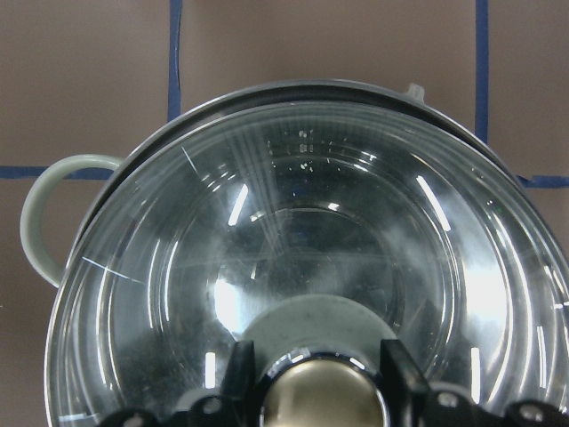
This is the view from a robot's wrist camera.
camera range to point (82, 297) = 19.5cm
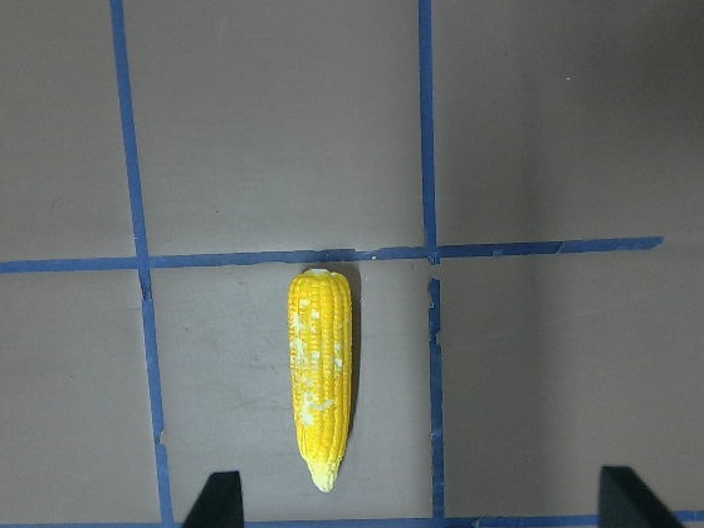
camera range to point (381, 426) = 49.6cm
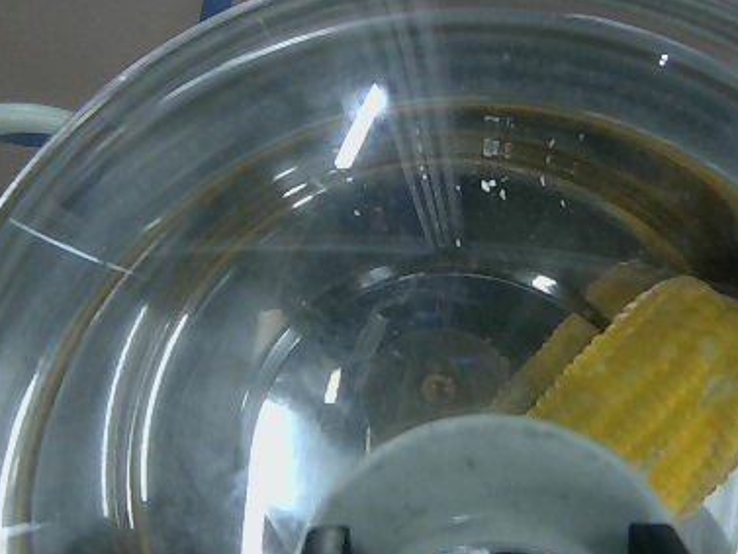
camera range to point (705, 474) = 23.5cm
